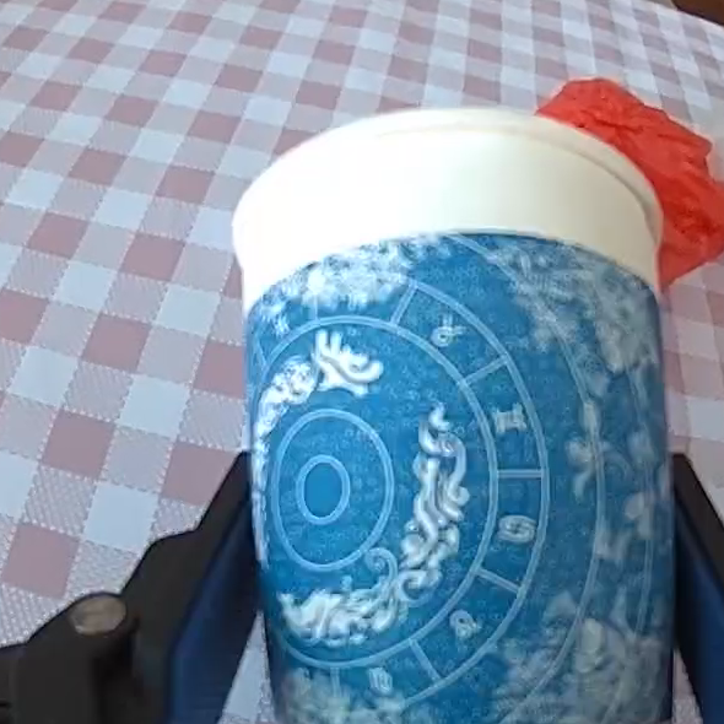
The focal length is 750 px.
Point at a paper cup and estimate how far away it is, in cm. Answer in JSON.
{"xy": [453, 312], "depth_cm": 8.3}
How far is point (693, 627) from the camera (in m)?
0.084
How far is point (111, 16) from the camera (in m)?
0.259
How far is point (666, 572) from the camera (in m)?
0.084
